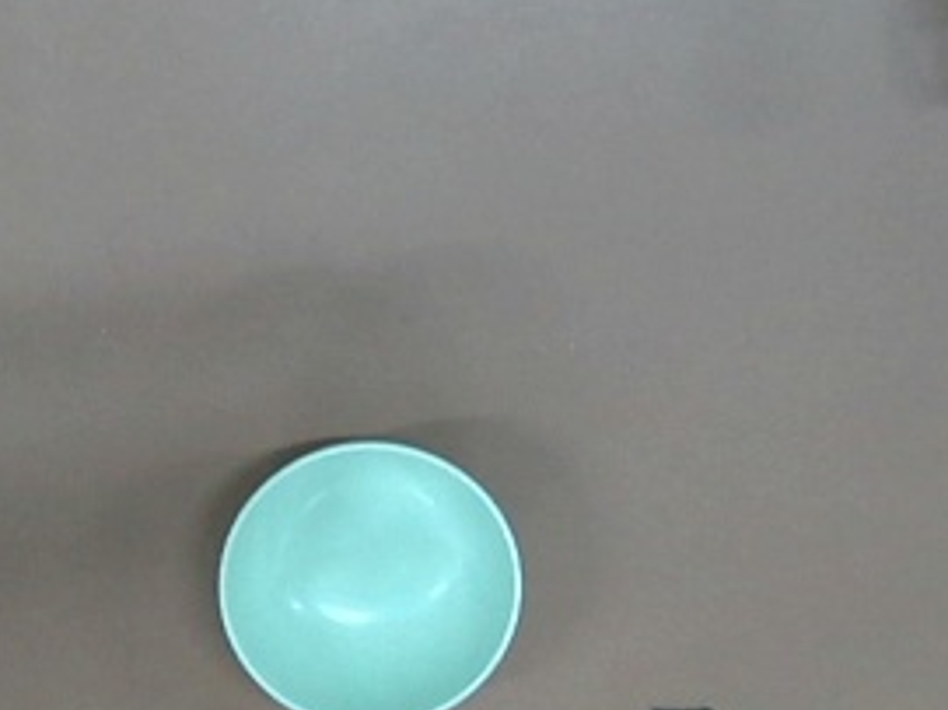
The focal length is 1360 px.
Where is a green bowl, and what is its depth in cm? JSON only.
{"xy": [369, 578], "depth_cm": 64.4}
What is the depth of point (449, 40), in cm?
61.2
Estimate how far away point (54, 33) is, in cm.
61.2
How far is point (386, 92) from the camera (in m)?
0.616
